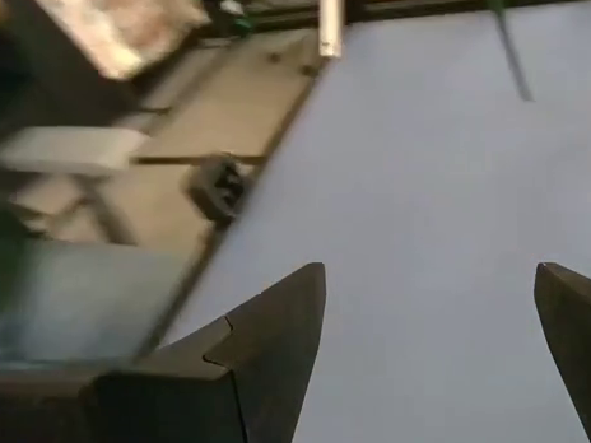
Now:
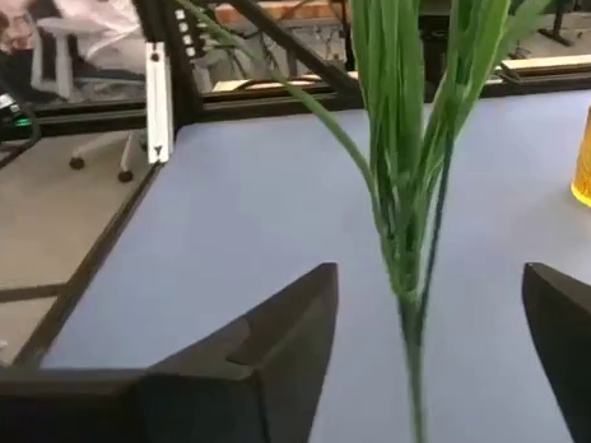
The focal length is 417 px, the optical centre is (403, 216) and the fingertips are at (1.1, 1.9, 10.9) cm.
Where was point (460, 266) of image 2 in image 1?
[542, 176]
